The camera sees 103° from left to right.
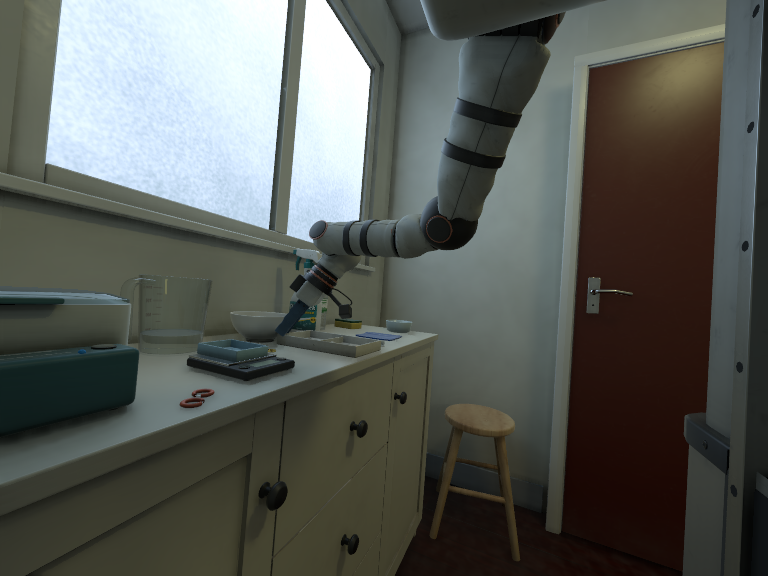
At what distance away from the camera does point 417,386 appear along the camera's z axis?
3.556 feet

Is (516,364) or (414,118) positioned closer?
(516,364)

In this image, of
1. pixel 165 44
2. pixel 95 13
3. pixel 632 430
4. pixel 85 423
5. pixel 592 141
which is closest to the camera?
pixel 85 423

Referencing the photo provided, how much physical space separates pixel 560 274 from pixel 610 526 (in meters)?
1.037

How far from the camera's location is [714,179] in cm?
114.9

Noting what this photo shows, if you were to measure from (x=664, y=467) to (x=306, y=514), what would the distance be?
1390 millimetres

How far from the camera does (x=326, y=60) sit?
1.288 metres

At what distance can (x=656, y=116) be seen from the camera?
1.230 meters

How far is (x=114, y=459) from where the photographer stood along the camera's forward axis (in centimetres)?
25.4

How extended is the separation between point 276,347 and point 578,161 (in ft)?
4.661

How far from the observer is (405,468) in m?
1.015

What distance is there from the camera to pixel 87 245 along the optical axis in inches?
22.83

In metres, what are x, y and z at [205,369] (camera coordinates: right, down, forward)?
(-0.276, 0.126, 0.474)

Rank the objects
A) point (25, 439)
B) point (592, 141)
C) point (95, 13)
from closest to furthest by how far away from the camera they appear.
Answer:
point (25, 439)
point (95, 13)
point (592, 141)

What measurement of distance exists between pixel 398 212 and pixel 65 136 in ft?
4.575

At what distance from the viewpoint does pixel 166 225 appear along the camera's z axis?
689 mm

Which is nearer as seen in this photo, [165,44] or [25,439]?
[25,439]

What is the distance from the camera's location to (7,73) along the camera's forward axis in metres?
0.480

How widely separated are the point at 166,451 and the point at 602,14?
7.161 ft

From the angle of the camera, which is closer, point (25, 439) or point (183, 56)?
point (25, 439)

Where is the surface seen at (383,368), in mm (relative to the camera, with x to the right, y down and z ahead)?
(-1, 205, 781)

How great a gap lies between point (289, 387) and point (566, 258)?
4.262ft

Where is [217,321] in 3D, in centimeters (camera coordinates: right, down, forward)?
(-45.4, 9.1, 83.7)
